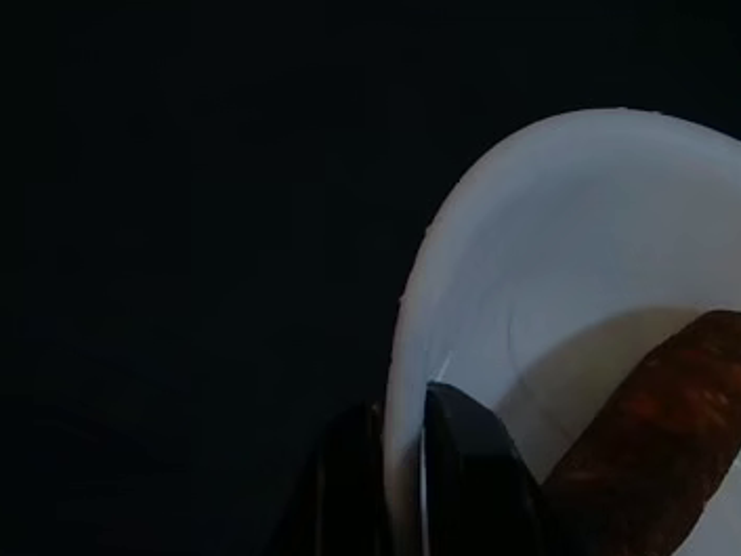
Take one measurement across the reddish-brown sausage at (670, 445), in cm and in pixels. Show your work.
Physical size ≈ 2.5 cm
Endpoints: (609, 396), (719, 483)
Apparent size = √((719 − 609)² + (483 − 396)²) = 140 px
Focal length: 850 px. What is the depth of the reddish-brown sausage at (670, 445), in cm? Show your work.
Distance = focal length × physical size ÷ apparent size = 850 × 2.5 ÷ 140 = 15.2 cm
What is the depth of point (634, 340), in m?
0.164
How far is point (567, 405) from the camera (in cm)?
15.0
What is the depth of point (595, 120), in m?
0.141
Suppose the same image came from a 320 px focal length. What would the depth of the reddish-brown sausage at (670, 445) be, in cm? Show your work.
Distance = focal length × physical size ÷ apparent size = 320 × 2.5 ÷ 140 = 5.7 cm
